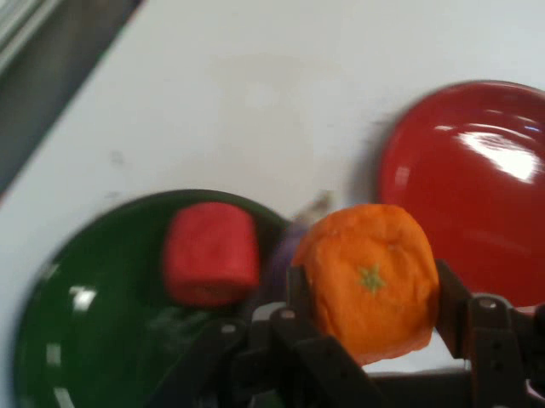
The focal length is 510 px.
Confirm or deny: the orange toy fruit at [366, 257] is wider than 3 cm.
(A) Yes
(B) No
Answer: (A) Yes
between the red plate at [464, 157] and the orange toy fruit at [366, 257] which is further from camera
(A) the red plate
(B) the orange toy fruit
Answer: (A) the red plate
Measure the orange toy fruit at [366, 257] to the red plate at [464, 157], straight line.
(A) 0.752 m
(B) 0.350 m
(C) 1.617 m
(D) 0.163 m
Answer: (B) 0.350 m
